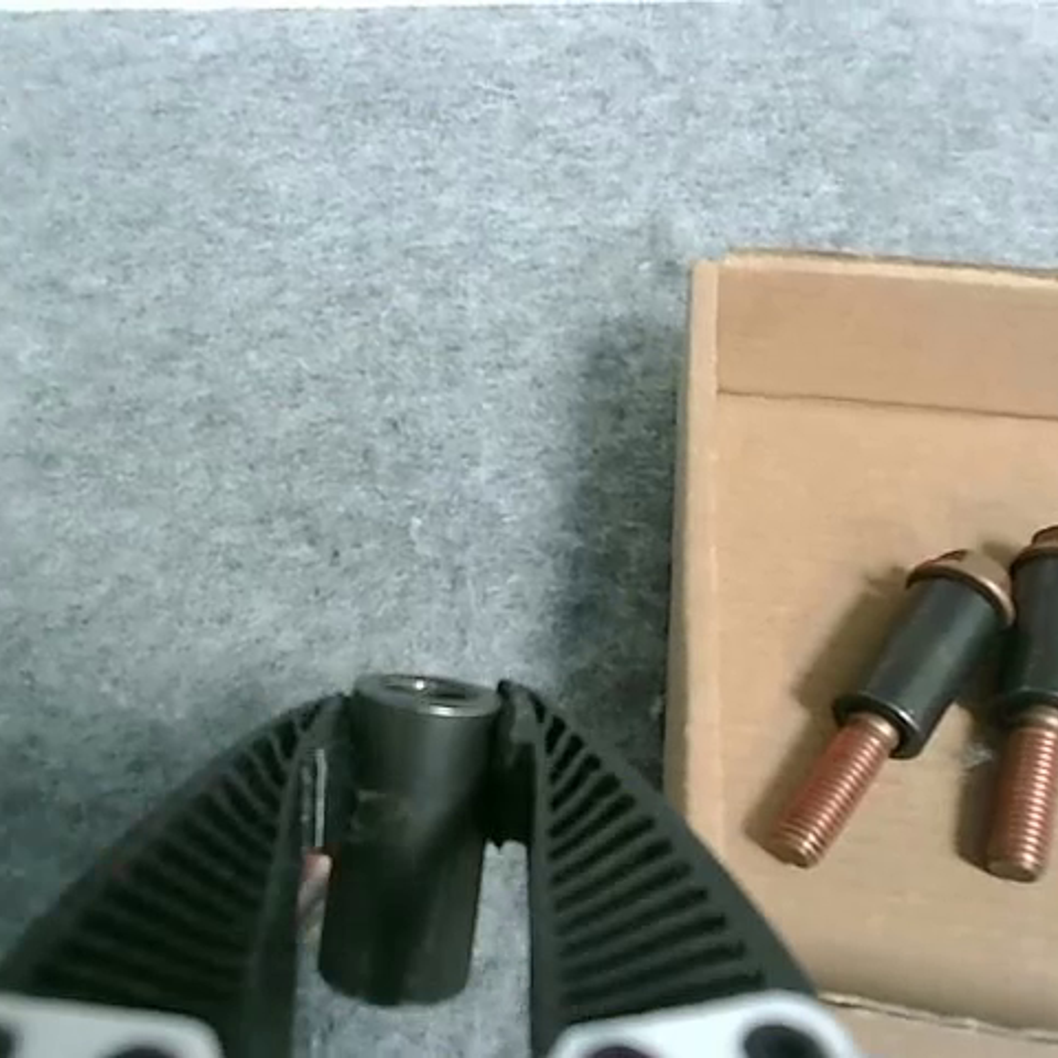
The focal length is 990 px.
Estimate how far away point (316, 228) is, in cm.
29.2
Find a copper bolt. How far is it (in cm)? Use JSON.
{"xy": [847, 770], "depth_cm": 17.8}
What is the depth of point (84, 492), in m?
0.233
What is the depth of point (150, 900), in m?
0.086
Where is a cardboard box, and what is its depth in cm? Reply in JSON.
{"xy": [891, 413], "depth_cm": 24.3}
